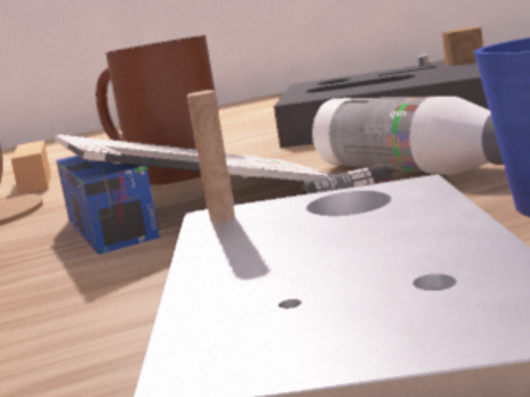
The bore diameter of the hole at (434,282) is 14 millimeters.
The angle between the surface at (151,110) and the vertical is 0 deg.
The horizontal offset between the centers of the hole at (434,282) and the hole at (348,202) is 106 millimeters.
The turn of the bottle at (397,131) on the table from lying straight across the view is 49 deg.
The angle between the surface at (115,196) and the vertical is 0 deg.
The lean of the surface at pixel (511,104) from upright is 8 deg.
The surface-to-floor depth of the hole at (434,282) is 5 millimeters.
